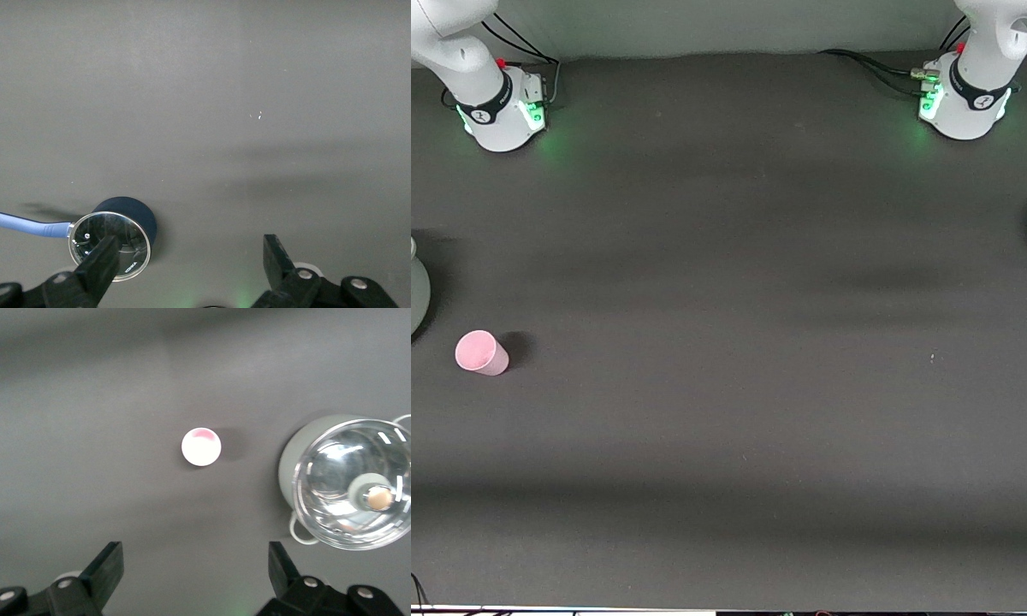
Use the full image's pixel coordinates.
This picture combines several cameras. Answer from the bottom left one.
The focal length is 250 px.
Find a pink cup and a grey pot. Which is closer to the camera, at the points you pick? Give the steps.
Pink cup: pixel (201, 446), depth: about 54.6 cm
Grey pot: pixel (290, 469), depth: about 48.6 cm
Comparison: 48.6 < 54.6
Answer: grey pot
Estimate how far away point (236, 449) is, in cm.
56.7
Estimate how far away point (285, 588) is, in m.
0.114
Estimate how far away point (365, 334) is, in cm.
50.4
